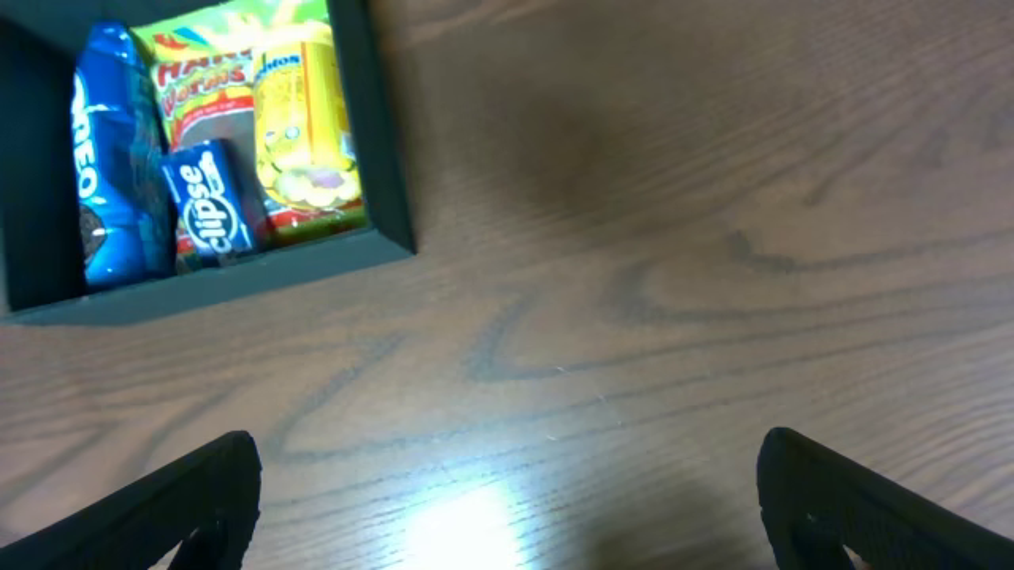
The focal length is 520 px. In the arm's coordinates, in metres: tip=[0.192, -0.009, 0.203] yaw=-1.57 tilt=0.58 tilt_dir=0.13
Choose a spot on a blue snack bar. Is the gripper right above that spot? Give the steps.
Blue snack bar: pixel (118, 144)
Where the gripper would land: (532, 392)
Offset right in the image ≈ -0.250 m
Offset up in the image ≈ 0.146 m
Image right, in the arm's axes = (cos(yaw), sin(yaw)) = (cos(-1.57), sin(-1.57)) = (0.001, -1.000)
Image up, in the arm's axes = (-sin(yaw), cos(yaw)) = (1.000, 0.001)
Move = offset right × image right + offset up × image up = -0.250 × (0.001, -1.000) + 0.146 × (1.000, 0.001) = (0.146, 0.250) m
Goal = tip + move = (0.192, -0.009) + (0.146, 0.250) = (0.338, 0.241) m
Length of the move = √(0.146² + 0.250²) = 0.290 m
Lined up (within 0.02 m)? 0.290 ≥ 0.02, so no
